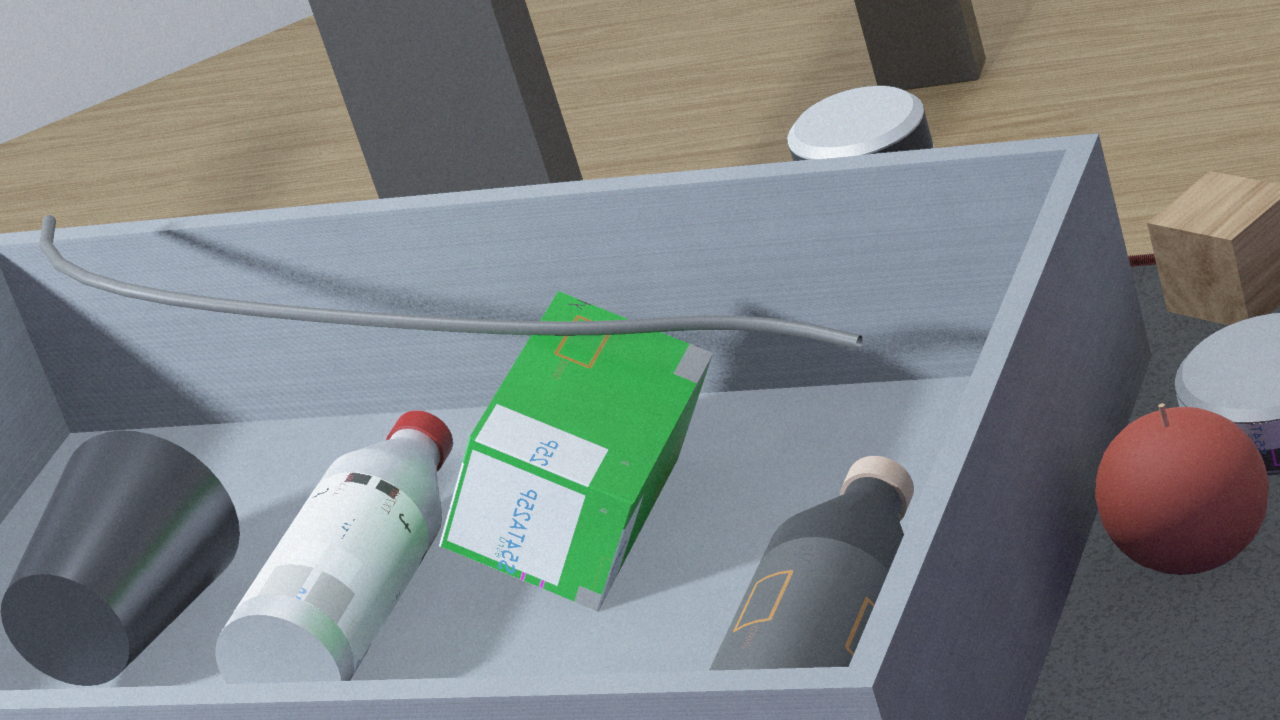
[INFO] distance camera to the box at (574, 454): 1.53 m
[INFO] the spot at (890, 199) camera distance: 1.60 m
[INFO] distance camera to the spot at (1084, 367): 1.52 m
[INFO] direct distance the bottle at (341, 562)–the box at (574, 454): 0.12 m
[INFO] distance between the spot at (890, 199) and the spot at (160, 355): 0.42 m
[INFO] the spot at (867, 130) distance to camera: 1.62 m
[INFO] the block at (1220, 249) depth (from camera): 1.60 m
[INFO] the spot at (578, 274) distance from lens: 1.68 m
